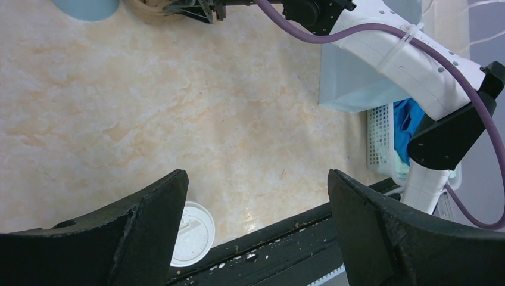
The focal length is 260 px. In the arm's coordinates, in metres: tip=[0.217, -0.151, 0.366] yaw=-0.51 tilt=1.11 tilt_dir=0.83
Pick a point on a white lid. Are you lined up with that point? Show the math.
White lid: pixel (197, 229)
Where the gripper would land if lowered vertically: (174, 187)
Gap right in the image ≈ 0.019 m
Gap up in the image ≈ -0.060 m
Image right, in the arm's axes = (cos(yaw), sin(yaw)) = (cos(-0.51), sin(-0.51)) = (0.873, -0.488)
Image up, in the arm's axes = (-sin(yaw), cos(yaw)) = (0.488, 0.873)
Move = gap right * image right + gap up * image up = 0.019 * (0.873, -0.488) + (-0.060) * (0.488, 0.873) = (-0.013, -0.062) m
New position = tip + move = (0.217, -0.151) + (-0.013, -0.062) = (0.204, -0.213) m
Distance to move = sqrt((-0.013)^2 + (-0.062)^2) = 0.063 m
Lined up (within 0.02 m)? 0.063 >= 0.02, so no
